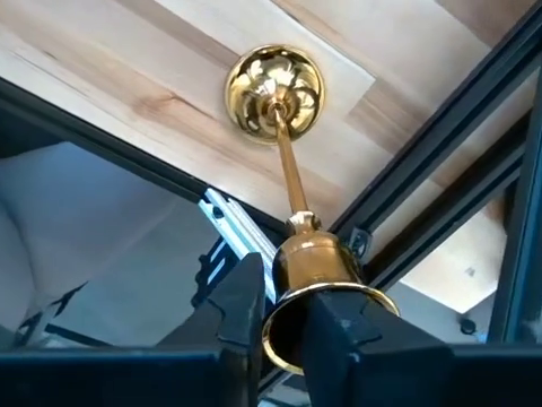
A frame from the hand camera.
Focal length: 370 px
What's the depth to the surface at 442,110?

Roughly 10.0 in.

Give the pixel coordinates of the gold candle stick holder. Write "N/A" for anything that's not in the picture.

276,124

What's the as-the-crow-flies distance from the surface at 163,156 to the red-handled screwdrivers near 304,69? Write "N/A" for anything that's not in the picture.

N/A

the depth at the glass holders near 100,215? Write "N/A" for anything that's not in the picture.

N/A

